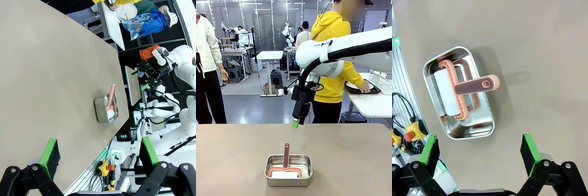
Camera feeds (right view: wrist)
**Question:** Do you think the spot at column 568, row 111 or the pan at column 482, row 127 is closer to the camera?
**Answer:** the spot at column 568, row 111

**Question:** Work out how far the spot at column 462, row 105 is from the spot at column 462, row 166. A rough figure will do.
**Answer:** 221 mm

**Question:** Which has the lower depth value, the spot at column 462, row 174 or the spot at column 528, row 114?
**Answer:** the spot at column 528, row 114

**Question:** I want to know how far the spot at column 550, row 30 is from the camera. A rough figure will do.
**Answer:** 247 mm

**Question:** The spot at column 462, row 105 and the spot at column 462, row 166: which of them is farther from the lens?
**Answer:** the spot at column 462, row 166

